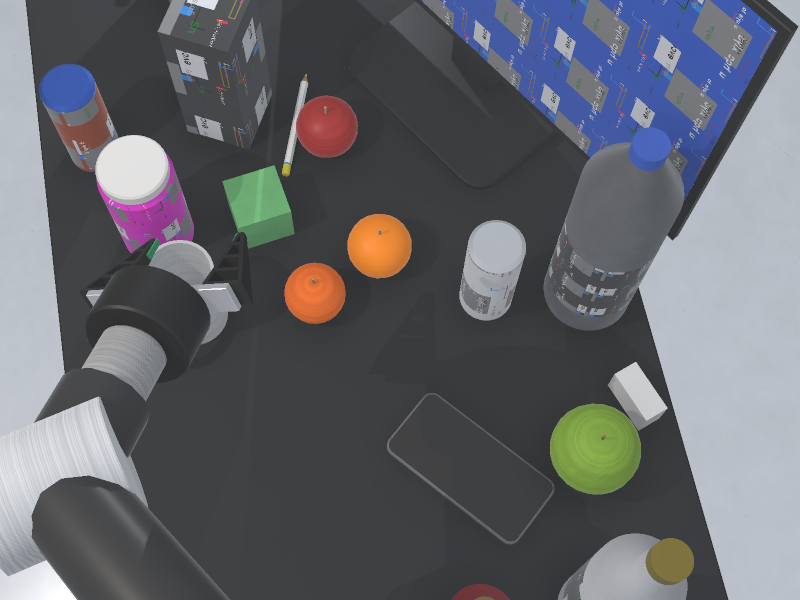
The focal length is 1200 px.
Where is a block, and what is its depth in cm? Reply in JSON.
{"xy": [637, 396], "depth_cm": 114.4}
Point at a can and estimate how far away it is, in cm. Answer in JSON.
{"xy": [77, 113], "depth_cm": 114.4}
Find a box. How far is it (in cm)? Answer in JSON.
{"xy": [218, 67], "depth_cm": 112.8}
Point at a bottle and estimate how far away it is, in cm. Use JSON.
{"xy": [633, 571], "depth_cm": 88.1}
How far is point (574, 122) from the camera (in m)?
1.158
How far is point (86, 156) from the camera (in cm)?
122.2
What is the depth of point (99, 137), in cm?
120.0
